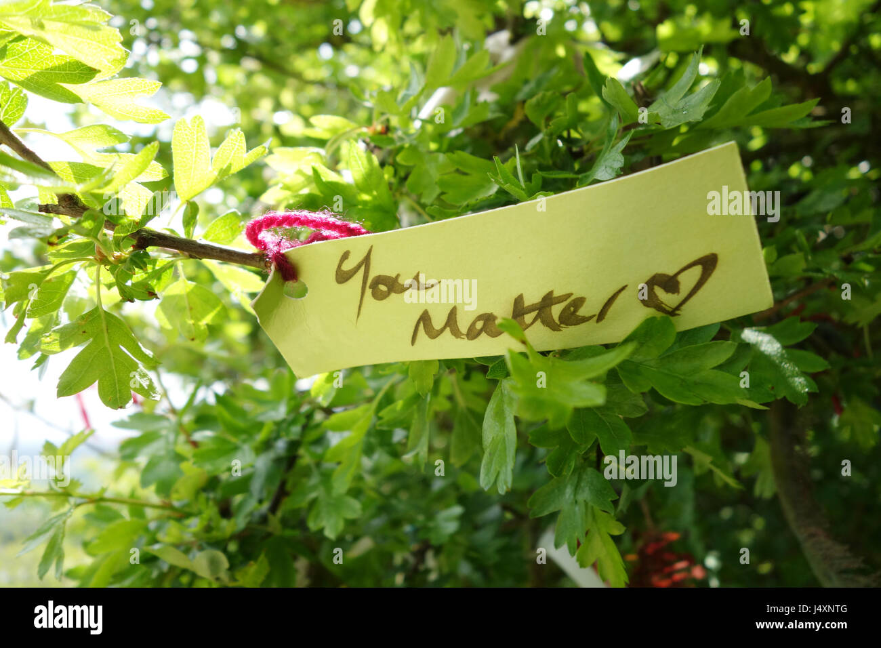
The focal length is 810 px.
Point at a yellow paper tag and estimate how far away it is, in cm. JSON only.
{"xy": [527, 272], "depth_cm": 19.9}
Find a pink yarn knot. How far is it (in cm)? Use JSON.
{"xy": [284, 243], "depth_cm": 21.4}
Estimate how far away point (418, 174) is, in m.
0.259
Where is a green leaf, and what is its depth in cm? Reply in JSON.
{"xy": [499, 440], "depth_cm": 20.2}
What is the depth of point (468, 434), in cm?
29.0
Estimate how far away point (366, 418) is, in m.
0.287
